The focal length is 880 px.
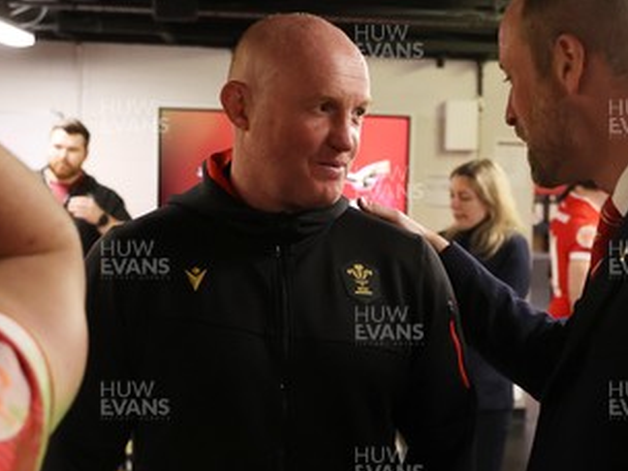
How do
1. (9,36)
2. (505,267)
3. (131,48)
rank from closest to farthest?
(505,267) → (9,36) → (131,48)

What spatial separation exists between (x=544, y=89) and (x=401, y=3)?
5390 mm

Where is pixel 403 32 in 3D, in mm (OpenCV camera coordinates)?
(713, -1595, 6931)

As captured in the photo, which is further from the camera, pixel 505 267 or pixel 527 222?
pixel 527 222

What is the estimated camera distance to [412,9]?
6.48 meters

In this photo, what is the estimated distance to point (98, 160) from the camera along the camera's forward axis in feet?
27.5

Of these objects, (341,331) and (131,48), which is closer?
(341,331)

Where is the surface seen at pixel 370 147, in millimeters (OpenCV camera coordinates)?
(532, -807, 8129)

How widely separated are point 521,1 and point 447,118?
6665mm

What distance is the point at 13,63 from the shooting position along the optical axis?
8.43 metres

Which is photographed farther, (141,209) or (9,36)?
(141,209)

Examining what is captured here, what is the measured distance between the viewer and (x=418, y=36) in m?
7.86

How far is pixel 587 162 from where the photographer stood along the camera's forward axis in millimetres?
1370

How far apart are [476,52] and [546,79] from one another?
6975 mm

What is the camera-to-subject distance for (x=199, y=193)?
172cm

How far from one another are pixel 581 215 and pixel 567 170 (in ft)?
8.79

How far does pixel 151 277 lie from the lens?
5.28 ft

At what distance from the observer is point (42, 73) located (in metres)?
8.43

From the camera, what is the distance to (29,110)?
332 inches

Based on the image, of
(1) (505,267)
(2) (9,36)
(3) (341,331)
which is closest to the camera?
(3) (341,331)

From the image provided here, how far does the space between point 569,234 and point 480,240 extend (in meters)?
0.47

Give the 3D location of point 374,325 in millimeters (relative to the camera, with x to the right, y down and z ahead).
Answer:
(112, 165, 1600)

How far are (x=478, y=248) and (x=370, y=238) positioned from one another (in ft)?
7.35
